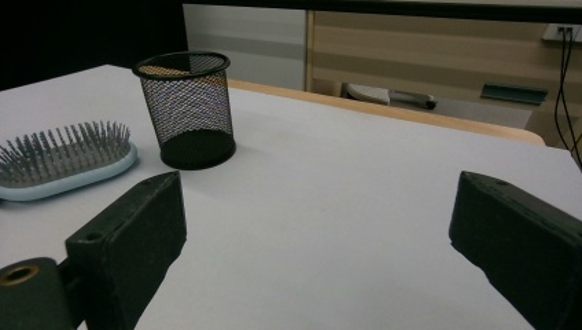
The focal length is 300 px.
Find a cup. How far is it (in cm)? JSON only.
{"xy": [185, 109], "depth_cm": 26.9}
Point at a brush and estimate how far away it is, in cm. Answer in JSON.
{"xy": [65, 165], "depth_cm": 27.6}
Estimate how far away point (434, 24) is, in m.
1.20
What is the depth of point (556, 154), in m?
0.33
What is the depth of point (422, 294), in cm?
18.5
